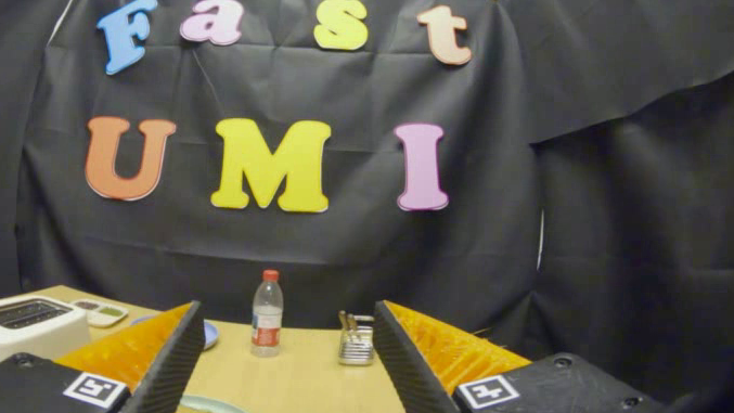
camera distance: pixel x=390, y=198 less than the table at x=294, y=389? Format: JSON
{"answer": false}

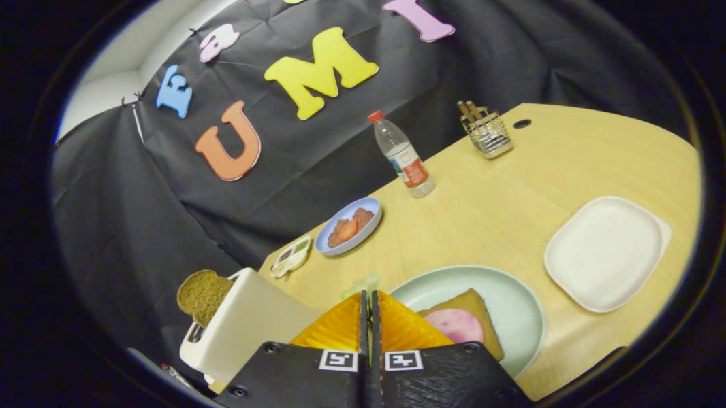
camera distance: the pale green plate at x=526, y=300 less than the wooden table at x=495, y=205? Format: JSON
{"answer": true}

